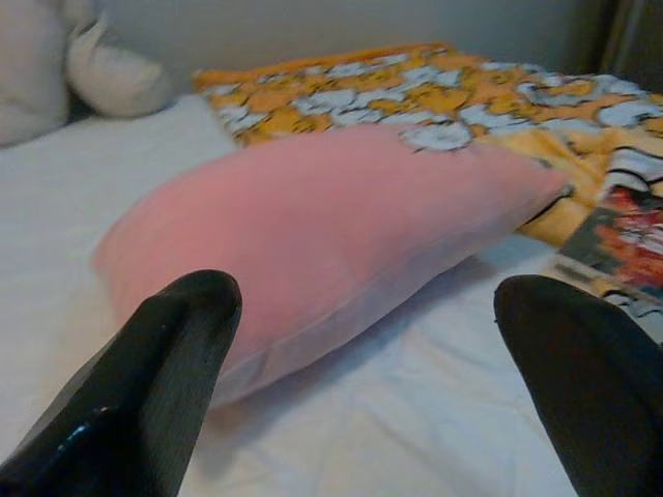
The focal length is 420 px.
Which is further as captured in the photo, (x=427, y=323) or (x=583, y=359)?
(x=427, y=323)

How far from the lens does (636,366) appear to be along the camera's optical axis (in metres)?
0.063

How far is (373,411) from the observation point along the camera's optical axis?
1.005ft

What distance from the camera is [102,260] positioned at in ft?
1.203

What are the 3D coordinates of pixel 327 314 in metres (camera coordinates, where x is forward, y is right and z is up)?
(0.287, -0.006, -0.044)

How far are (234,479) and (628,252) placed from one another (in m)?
0.386

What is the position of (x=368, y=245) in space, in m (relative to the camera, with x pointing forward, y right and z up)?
(0.307, 0.023, 0.003)

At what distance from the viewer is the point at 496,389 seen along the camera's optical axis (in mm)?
315

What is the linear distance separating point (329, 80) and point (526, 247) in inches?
29.60

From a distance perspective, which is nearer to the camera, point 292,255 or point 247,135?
point 292,255

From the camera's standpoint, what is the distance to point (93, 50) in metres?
0.891

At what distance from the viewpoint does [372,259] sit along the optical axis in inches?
12.05

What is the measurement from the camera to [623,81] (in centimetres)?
86.7

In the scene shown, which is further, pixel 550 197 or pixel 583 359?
pixel 550 197

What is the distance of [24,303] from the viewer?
1.421 ft

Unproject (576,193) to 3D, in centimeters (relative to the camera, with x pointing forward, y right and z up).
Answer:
(47.3, 26.8, 6.3)

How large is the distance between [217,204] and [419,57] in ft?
3.453

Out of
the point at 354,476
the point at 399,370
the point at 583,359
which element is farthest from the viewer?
the point at 399,370

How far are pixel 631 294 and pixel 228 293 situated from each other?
1.249 feet

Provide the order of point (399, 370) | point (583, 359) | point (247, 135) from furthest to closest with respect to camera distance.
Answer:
1. point (247, 135)
2. point (399, 370)
3. point (583, 359)

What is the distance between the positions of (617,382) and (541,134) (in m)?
0.621

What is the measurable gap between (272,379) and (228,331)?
0.670ft

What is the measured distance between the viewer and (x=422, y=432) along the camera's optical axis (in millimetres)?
293
